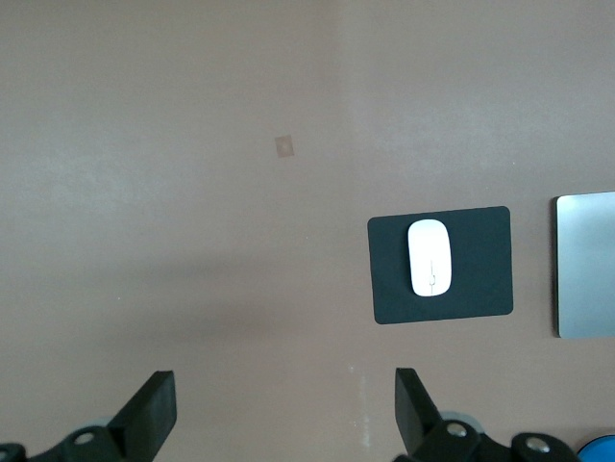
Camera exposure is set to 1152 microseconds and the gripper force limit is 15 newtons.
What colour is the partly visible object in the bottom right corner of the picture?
Bright blue

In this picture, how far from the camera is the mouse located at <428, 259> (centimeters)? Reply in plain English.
Maybe 53.7 cm.

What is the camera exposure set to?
1152 microseconds

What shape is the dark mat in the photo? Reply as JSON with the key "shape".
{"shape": "rectangle with rounded corners"}

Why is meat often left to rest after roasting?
Resting helps the meat keep its juices when it is cut.

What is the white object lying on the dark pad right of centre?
A computer mouse

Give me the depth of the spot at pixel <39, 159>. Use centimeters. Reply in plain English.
I'd say 55.7 cm.

